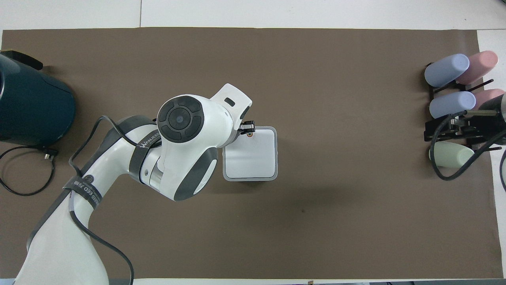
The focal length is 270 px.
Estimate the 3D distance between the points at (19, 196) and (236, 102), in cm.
80.7
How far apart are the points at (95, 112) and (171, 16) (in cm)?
40.5
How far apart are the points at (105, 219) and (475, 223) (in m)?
1.13
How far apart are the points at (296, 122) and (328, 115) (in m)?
0.11
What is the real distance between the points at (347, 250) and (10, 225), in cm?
103.5
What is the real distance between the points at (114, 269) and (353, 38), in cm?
104.3
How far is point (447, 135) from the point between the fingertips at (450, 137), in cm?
7.2
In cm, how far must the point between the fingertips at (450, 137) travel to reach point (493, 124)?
14.4
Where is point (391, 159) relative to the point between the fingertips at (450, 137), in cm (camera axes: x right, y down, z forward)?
4.8, 6.3, 32.2
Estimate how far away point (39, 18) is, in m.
0.92
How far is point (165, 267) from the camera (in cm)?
81.6
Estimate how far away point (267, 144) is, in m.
0.73
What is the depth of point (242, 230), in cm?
83.2
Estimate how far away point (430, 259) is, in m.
0.82
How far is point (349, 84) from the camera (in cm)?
87.9
